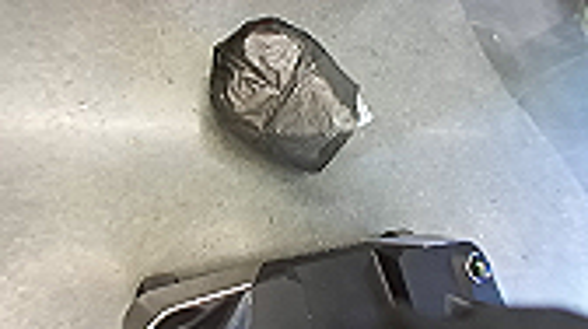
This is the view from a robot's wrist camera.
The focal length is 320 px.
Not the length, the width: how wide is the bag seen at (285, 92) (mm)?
325
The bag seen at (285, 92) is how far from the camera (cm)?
66.7
